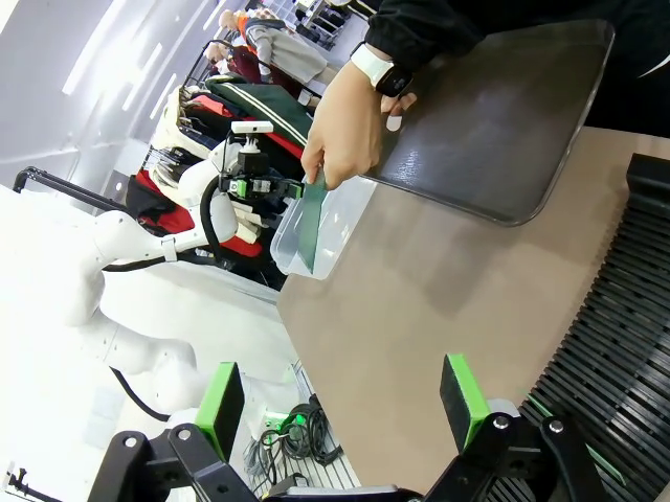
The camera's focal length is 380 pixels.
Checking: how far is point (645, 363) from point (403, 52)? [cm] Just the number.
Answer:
39.9
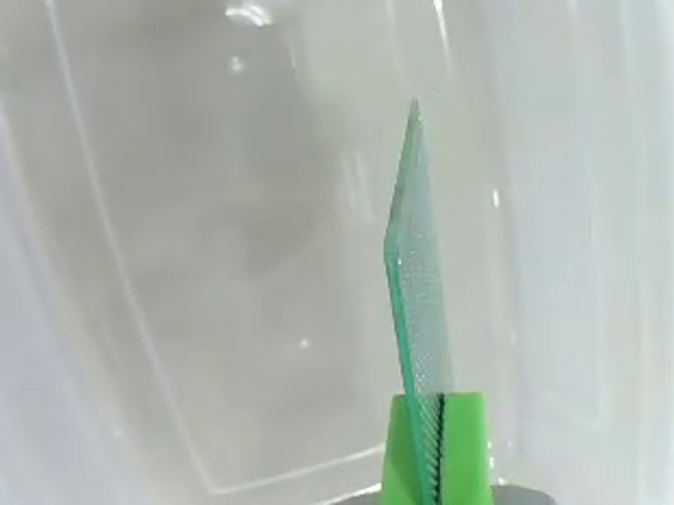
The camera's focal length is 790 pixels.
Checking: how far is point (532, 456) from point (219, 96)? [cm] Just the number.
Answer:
21.2
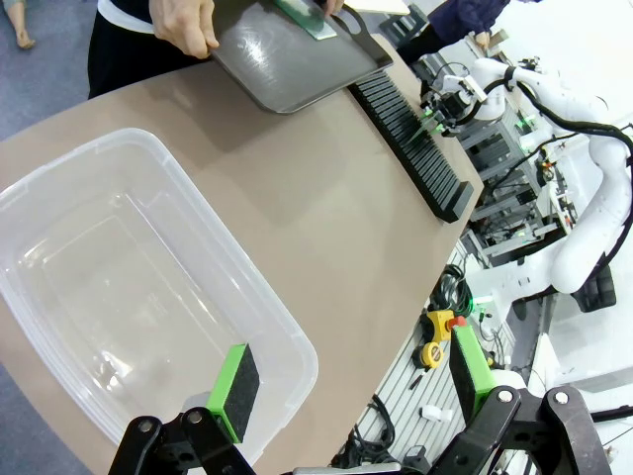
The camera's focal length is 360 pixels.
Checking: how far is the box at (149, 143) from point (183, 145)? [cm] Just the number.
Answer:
14.5
